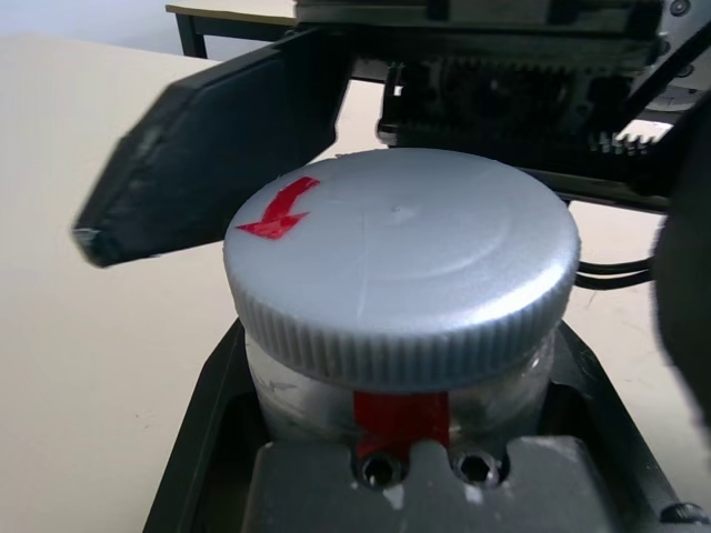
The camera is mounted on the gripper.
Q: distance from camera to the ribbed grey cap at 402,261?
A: 6.5 cm.
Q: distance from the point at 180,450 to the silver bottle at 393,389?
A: 3.9 cm.
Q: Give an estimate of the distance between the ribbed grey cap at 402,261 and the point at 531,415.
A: 3.7 cm.
